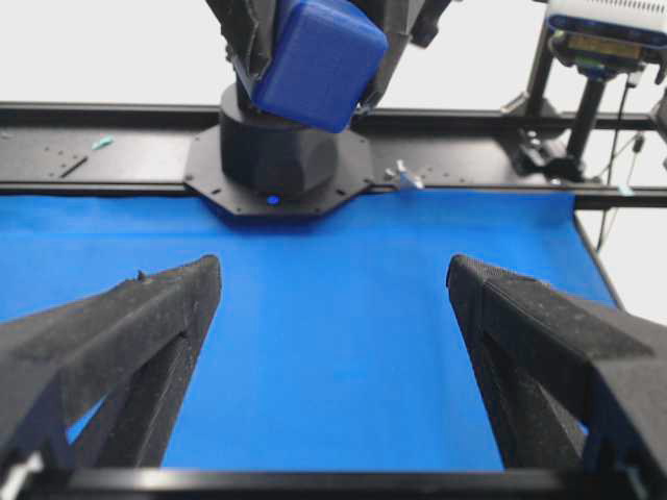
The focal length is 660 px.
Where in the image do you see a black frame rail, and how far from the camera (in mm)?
(104,156), 761 mm

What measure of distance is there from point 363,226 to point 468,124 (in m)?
0.253

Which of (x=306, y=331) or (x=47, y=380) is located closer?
(x=47, y=380)

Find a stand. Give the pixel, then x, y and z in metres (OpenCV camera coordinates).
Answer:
[586, 117], at (0.302, -0.146, 0.757)

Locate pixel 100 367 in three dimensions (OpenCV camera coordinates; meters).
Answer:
(-0.035, 0.019, 0.105)

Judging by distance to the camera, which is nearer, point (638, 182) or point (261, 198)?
point (261, 198)

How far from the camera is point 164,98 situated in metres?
0.911

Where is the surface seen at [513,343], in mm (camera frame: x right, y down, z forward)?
(34, 18, 118)

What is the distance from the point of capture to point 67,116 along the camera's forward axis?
0.812 m

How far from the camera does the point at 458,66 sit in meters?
1.019

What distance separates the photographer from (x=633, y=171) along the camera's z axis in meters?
0.779

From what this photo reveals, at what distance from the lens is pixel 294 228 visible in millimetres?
673

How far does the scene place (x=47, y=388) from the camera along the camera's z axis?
0.091 metres

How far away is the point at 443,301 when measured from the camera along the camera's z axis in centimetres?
60.9

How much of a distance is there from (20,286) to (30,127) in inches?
11.16

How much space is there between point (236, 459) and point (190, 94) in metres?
0.593

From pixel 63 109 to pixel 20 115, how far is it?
0.176 feet

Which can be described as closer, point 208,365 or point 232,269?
point 208,365

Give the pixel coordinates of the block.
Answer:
[318, 64]

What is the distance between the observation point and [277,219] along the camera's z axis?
66.8 cm
